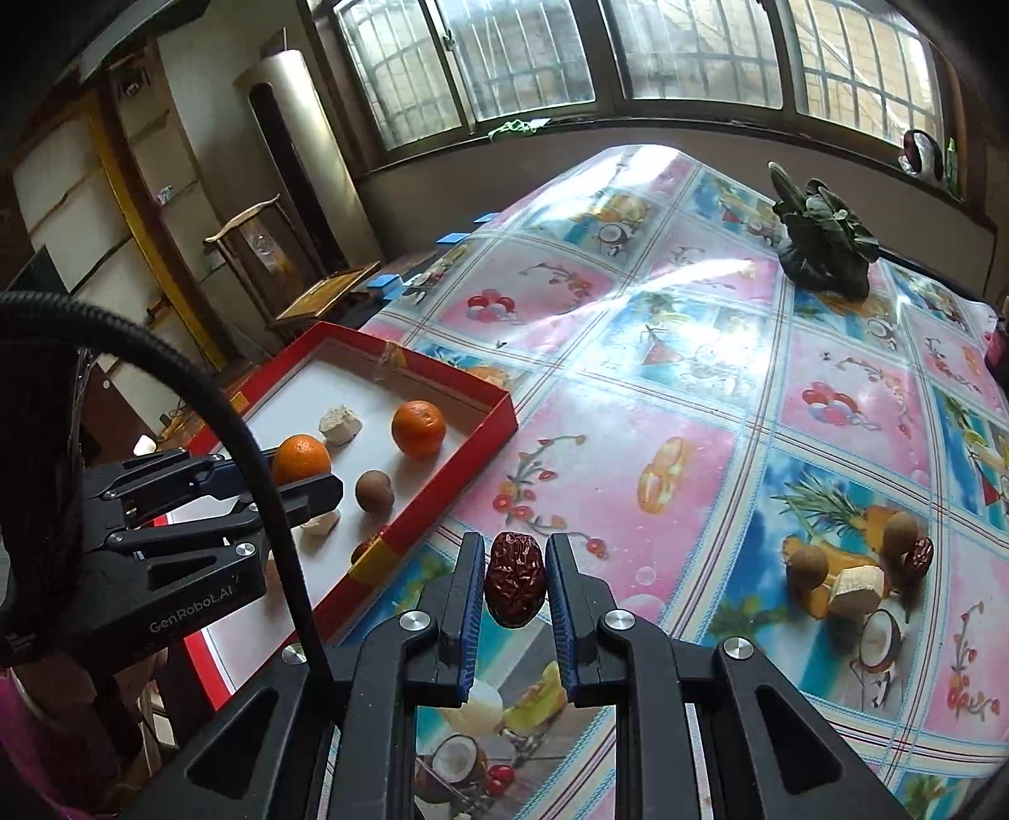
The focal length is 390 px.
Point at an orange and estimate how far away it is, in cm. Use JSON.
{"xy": [418, 425], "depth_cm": 22.7}
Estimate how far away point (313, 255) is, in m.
1.54
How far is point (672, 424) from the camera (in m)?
0.22
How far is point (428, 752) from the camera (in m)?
0.13
